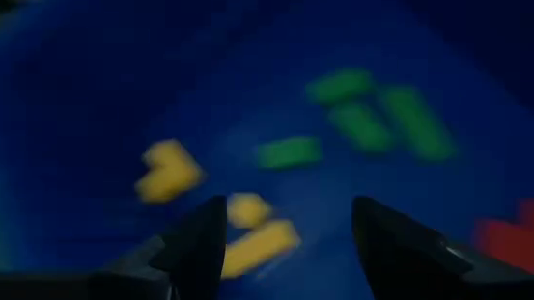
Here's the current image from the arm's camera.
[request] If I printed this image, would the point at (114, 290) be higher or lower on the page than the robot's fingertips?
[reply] Lower
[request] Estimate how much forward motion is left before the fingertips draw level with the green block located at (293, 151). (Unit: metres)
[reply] 0.255 m
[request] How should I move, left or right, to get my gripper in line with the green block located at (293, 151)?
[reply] Right
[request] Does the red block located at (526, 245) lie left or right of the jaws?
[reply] Right
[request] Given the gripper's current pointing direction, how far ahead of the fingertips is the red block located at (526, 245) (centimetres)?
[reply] 14.4 cm
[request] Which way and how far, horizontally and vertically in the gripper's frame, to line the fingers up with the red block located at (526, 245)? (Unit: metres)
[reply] 0.235 m to the right, 0.122 m down
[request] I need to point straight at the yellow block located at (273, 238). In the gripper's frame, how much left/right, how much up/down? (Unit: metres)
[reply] 0.004 m to the right, 0.153 m down
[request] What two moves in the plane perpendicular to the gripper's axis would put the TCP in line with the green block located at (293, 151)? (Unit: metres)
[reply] 0.028 m to the right, 0.070 m down
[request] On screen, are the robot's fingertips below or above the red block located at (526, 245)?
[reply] Above
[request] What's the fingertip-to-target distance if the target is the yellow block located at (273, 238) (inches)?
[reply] 9.9 in
